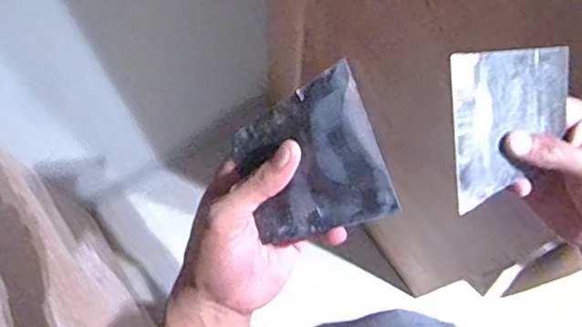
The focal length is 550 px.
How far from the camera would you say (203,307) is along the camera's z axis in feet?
1.258

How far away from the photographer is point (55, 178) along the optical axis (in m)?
1.369

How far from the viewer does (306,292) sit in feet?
5.907

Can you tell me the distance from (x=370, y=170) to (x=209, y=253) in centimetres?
11.6

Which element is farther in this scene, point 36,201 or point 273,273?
point 36,201

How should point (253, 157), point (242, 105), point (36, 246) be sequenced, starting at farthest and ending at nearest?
1. point (242, 105)
2. point (36, 246)
3. point (253, 157)

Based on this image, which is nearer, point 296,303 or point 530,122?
point 530,122

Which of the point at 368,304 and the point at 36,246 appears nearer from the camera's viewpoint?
the point at 36,246

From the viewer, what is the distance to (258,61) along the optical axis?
1.313 m

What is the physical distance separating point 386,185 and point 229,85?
3.467ft

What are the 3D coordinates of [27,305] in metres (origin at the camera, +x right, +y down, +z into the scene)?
(-0.344, 0.185, 0.721)

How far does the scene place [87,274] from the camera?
1.140 meters

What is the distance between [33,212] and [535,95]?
89.6 cm

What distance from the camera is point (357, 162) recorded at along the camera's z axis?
1.110 feet

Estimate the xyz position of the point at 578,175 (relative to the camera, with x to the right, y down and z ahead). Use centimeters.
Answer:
(19.8, 0.8, 38.1)

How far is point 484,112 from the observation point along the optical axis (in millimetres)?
377

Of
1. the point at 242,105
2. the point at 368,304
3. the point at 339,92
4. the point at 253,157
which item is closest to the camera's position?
the point at 339,92

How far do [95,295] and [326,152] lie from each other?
2.894 feet

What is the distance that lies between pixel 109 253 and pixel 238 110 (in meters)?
0.558

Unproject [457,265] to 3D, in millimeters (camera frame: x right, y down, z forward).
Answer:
(363, 222, 1204)

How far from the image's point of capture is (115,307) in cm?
115.5

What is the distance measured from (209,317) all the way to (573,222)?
28.2 centimetres

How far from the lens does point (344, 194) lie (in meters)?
0.342
